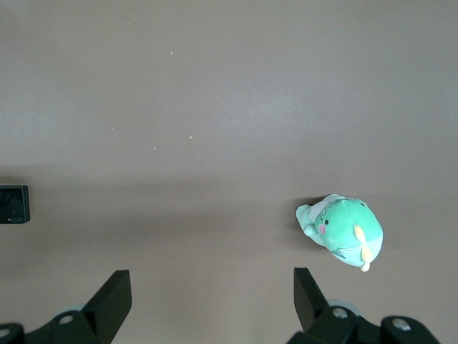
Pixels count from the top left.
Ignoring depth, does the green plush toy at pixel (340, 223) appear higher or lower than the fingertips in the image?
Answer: higher
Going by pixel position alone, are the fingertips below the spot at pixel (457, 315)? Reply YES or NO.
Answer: NO
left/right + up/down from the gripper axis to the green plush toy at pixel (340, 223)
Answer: right by 19.1 cm, then down by 5.5 cm
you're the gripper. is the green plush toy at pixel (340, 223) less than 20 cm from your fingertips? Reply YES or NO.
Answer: NO
